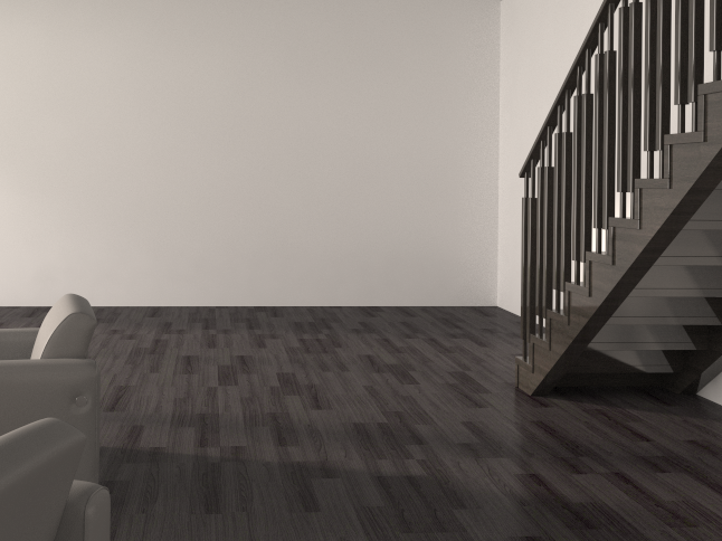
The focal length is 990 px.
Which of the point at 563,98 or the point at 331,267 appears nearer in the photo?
the point at 563,98

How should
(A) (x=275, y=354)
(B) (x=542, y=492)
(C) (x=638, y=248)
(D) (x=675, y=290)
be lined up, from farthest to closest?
(A) (x=275, y=354)
(D) (x=675, y=290)
(C) (x=638, y=248)
(B) (x=542, y=492)

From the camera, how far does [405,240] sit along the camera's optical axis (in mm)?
9720

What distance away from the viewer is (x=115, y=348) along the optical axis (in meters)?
7.07

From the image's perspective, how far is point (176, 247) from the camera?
9.39 meters

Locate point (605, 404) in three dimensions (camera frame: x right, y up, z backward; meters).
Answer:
(1.34, -0.73, -5.64)

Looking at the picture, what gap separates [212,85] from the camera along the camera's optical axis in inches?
366

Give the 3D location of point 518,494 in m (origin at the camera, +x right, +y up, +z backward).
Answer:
(0.61, -0.87, -3.99)

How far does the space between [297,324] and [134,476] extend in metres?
4.36

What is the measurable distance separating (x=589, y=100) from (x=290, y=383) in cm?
242

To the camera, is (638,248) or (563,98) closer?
(638,248)

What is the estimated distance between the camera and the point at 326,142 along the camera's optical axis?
9.52 meters

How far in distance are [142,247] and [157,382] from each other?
3.64m

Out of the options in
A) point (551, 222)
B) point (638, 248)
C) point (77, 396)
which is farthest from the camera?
point (551, 222)

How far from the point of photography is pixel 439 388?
5.95 m

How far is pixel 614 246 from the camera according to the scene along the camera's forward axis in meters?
4.59

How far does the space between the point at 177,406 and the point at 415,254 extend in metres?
4.75

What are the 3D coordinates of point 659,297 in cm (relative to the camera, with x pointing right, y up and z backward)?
(153, -13, -523)

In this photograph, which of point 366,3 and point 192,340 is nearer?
point 192,340

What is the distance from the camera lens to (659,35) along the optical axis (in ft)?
13.4

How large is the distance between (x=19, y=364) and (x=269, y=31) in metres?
6.37

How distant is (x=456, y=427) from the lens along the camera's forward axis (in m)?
5.02

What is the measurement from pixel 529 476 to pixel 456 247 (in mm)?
5672
